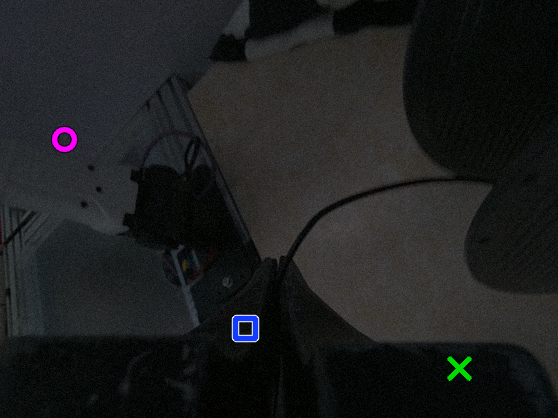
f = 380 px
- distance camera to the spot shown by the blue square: 3.1 in
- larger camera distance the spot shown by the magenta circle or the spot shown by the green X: The spot shown by the magenta circle
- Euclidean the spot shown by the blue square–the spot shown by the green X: 2.1 in
